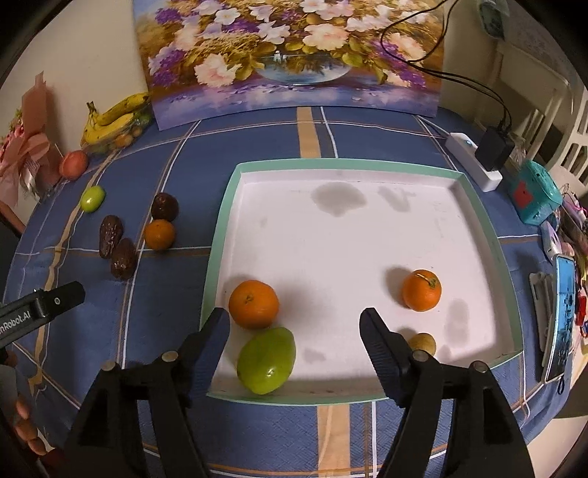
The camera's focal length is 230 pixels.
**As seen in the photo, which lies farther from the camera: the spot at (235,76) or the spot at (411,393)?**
the spot at (235,76)

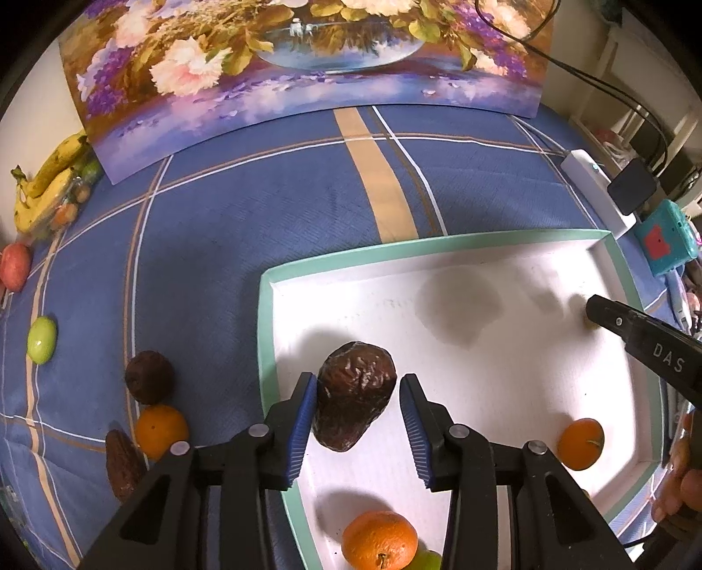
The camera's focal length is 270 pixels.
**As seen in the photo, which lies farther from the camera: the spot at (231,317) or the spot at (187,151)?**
the spot at (187,151)

